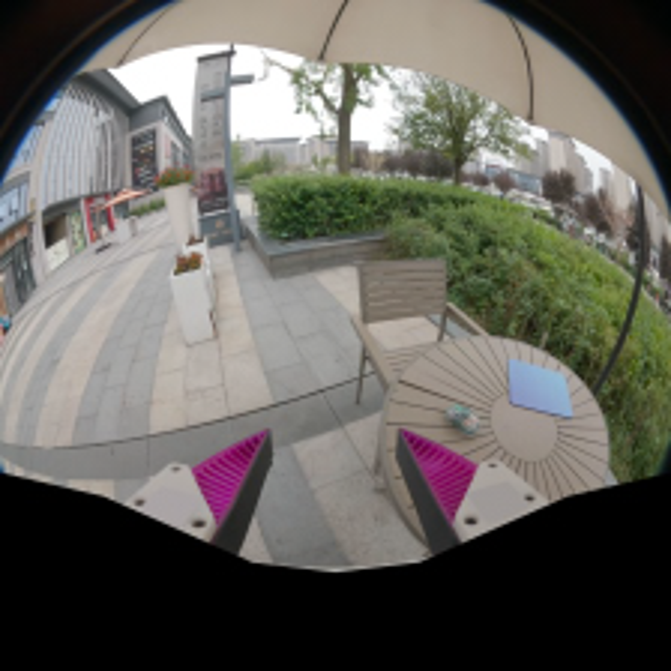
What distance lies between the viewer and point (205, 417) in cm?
149.4

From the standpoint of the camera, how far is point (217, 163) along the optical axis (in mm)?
3569

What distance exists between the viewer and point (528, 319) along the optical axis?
5.685 feet

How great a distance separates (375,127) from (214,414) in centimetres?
596.5

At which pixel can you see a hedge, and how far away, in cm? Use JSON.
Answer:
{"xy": [450, 226], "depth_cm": 263.1}

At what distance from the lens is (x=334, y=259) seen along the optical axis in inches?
133.11

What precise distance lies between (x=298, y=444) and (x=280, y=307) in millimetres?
1558

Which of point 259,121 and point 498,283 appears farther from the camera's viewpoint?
point 259,121

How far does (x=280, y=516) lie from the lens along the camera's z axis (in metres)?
1.08

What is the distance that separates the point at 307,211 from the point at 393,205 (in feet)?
4.40

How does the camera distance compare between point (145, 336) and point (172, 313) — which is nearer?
point (145, 336)

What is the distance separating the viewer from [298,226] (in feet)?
10.57

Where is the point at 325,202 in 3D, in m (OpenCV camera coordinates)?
(-0.140, -1.711, 3.089)

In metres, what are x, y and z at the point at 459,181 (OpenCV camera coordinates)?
(2.905, -3.595, 4.852)

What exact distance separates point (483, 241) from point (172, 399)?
3.33 meters

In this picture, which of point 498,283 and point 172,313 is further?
point 172,313

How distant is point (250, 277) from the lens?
3.29 meters

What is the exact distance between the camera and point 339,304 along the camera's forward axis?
267.0 cm
